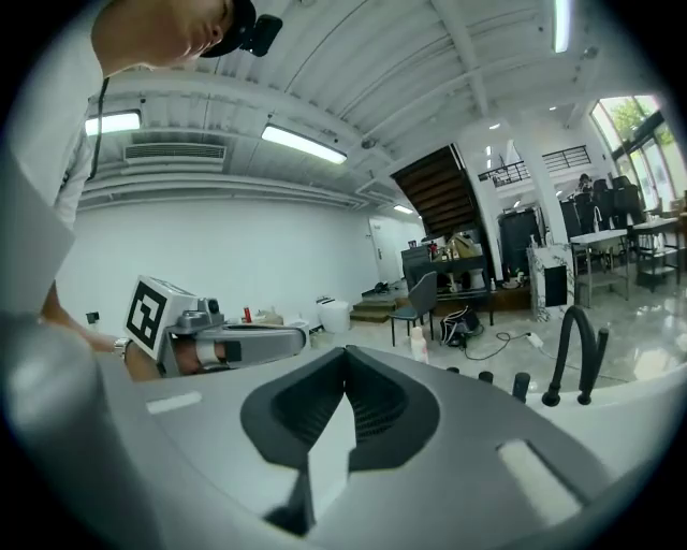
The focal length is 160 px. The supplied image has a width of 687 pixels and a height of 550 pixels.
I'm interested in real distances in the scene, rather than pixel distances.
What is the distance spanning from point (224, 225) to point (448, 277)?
3.608 meters

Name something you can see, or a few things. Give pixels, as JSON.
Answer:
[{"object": "bottle", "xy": [419, 344]}]

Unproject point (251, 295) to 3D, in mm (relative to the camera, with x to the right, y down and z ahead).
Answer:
(-1414, 386, 2270)

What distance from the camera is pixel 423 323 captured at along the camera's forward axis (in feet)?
7.075

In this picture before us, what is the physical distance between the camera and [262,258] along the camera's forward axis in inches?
96.98

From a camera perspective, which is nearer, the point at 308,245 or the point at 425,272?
the point at 425,272

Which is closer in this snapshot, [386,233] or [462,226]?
[462,226]

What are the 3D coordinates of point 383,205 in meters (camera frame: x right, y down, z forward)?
(1.205, -1.985, 4.678)

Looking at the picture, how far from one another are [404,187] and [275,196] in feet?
8.955

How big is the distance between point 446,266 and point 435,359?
113.1 cm

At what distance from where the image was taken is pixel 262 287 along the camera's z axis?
94.53 inches

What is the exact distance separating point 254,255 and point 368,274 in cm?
270.4

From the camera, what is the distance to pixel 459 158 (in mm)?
2532

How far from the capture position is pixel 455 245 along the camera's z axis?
6.824ft

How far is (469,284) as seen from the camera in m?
2.238

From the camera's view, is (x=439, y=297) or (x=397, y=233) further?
(x=397, y=233)

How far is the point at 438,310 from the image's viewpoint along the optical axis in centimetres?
230.7

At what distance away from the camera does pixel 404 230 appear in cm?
591.5
